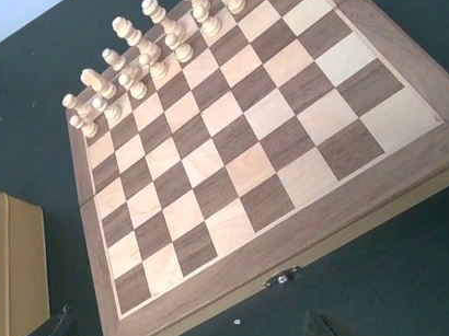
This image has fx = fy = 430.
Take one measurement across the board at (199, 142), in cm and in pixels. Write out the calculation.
Real span ≈ 28.6 cm
Endpoints: (81, 208), (400, 31)
Span in pixels = √((400 − 81)² + (208 − 31)²) = 365 px
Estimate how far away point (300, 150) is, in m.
0.279
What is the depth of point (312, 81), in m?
0.293
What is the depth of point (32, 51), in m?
0.662
